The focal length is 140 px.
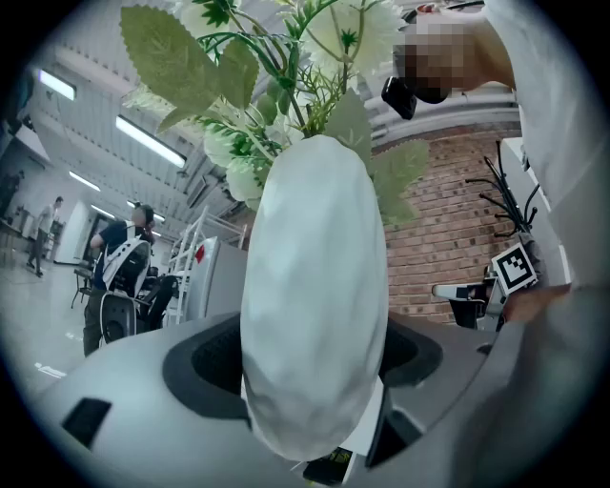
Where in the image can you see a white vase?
(315,305)

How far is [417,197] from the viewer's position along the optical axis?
0.845 m

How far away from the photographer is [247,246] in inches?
71.06

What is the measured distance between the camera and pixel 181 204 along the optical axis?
2719mm

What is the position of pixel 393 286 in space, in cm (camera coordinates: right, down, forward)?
(53.0, 26.7, 77.5)

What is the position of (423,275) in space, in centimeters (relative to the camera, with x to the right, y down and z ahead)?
(68.7, 19.6, 69.0)

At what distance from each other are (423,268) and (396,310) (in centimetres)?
29.3

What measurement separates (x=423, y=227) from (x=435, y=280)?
342mm

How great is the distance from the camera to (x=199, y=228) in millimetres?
1370

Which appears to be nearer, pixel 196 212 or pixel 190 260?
pixel 190 260

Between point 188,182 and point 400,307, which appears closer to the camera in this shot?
point 400,307

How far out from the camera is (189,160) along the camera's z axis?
1533 millimetres

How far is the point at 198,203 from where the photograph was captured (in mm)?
2377

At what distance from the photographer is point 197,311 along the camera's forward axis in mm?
858

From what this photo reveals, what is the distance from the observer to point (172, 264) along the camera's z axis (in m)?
2.210

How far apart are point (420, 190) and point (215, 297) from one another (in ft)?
5.669

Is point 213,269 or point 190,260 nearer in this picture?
point 213,269

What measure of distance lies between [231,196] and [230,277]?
1.608 metres
